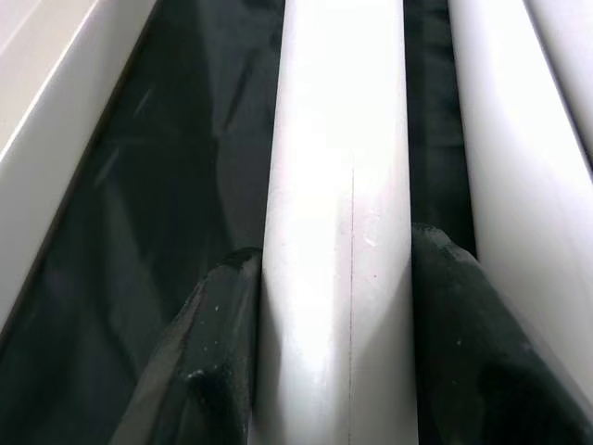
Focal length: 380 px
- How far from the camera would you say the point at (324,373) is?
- The depth is 71 millimetres.
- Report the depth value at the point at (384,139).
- 91 millimetres.
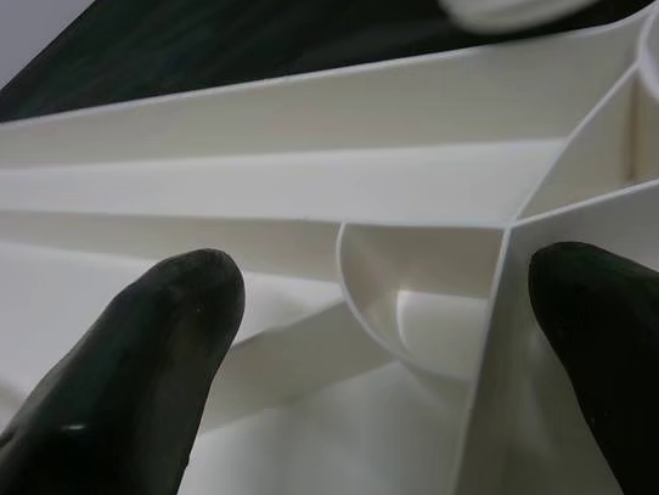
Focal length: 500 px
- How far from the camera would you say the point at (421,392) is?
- The depth is 116 millimetres.
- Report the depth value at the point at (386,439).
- 114 millimetres.
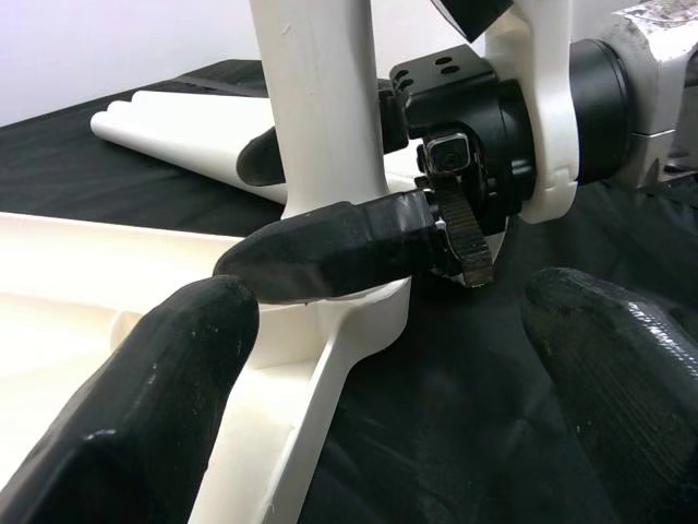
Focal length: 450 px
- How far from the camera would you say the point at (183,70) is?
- The depth is 583 millimetres.
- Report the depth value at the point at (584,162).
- 133 millimetres.
